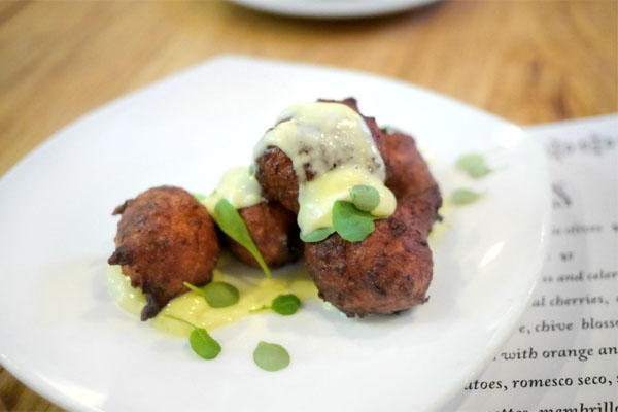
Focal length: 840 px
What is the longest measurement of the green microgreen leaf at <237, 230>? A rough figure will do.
32 millimetres.

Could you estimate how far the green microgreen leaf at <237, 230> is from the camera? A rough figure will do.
294 millimetres.

